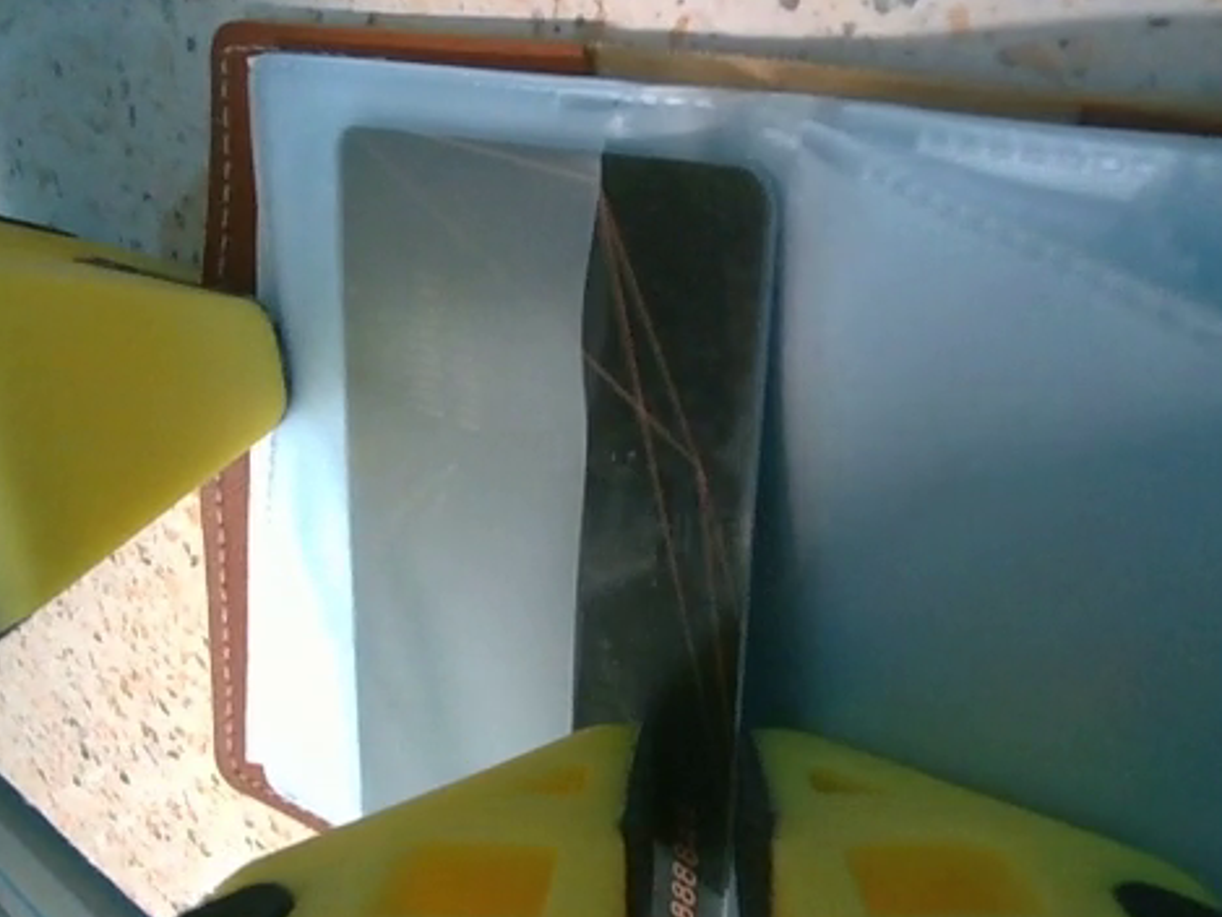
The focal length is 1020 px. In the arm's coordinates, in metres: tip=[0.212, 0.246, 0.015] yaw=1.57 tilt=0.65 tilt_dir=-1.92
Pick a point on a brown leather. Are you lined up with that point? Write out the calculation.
Brown leather: pixel (241, 42)
Spot straight below the gripper: (696, 777)
Offset right in the picture ≈ -0.067 m
Offset up in the picture ≈ 0.068 m
Picture right, in the arm's axes = (cos(yaw), sin(yaw)) = (cos(1.57), sin(1.57)) = (0.001, 1.000)
Picture up, in the arm's axes = (-sin(yaw), cos(yaw)) = (-1.000, 0.001)
Move = offset right × picture right + offset up × picture up = -0.067 × (0.001, 1.000) + 0.068 × (-1.000, 0.001) = (-0.068, -0.067) m
Target = tip + move = (0.212, 0.246) + (-0.068, -0.067) = (0.144, 0.179) m
Distance to move = √((-0.068)² + (-0.067)²) = 0.095 m
Lined up (within 0.02 m)? 0.095 ≥ 0.02, so no
